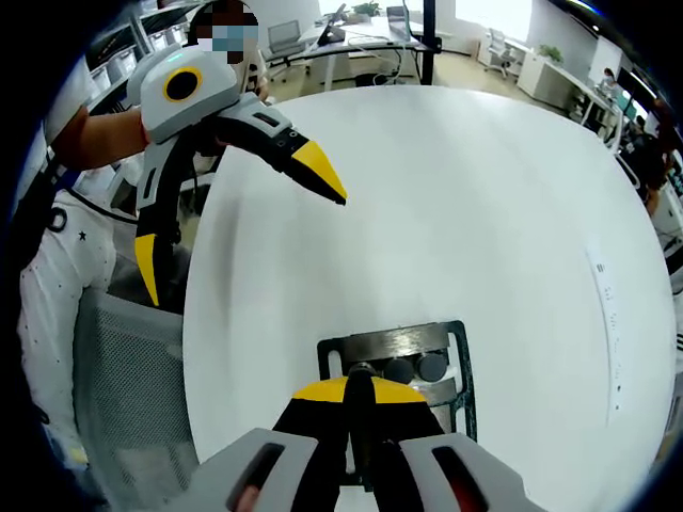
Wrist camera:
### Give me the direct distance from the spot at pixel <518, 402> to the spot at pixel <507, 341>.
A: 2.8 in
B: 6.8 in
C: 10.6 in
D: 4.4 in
A

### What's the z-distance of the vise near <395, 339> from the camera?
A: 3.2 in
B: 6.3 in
B

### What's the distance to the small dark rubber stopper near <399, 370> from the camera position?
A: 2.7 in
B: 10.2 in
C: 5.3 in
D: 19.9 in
C

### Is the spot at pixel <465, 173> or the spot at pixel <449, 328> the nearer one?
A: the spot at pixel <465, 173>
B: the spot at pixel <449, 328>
B

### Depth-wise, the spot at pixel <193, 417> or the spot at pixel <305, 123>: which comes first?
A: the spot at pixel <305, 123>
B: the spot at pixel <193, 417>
B

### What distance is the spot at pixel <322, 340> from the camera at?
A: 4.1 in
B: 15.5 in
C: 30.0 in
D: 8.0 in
D

